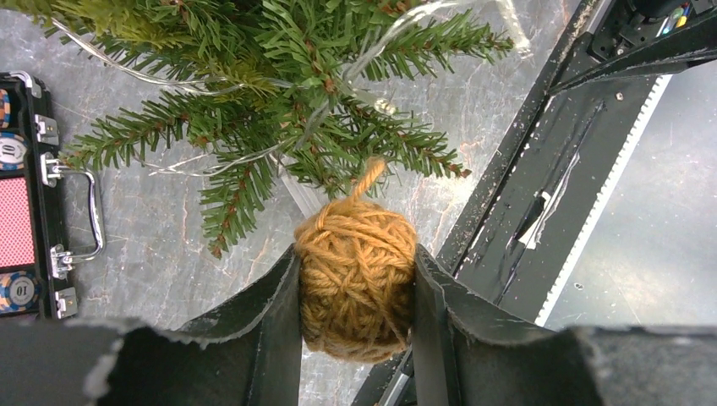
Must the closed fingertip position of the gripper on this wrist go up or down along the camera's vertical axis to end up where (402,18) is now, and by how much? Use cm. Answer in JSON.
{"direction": "up", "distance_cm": 6.8}

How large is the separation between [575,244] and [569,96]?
187 millimetres

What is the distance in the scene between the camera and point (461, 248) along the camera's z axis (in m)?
0.445

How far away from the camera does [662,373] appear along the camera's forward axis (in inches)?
1.19

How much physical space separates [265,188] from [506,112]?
34.7cm

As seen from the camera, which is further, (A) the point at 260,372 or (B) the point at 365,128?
(B) the point at 365,128

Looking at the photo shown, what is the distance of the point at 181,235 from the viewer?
41.2 cm

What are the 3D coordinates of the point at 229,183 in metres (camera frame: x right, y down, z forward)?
(-0.076, -0.012, 0.207)

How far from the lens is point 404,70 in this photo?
7.71 inches

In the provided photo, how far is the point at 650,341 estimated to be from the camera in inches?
1.26

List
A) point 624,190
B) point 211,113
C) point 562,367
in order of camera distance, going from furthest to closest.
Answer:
1. point 624,190
2. point 211,113
3. point 562,367

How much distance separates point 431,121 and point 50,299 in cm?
45.0

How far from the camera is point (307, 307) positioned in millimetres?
115

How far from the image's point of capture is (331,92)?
0.107 metres

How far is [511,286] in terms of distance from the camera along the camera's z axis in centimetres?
44.4

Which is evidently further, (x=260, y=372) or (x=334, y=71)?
(x=334, y=71)

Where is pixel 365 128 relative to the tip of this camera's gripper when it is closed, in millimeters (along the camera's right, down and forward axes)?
(3, -60, 49)

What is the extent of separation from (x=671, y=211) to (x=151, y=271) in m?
0.643

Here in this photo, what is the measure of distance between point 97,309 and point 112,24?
0.410 metres

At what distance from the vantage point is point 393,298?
0.377ft

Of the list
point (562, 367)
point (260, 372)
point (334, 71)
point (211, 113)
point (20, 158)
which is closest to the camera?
point (562, 367)

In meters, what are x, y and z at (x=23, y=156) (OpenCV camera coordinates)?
(-0.340, -0.048, 0.361)

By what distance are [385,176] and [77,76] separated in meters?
0.365

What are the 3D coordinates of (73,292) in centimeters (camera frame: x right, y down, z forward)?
(-30.9, 9.3, 38.5)

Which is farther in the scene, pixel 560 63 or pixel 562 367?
pixel 560 63

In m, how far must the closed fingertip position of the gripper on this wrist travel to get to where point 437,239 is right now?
0.306

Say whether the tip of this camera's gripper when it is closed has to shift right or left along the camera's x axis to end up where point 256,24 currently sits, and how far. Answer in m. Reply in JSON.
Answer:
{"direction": "left", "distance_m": 0.031}
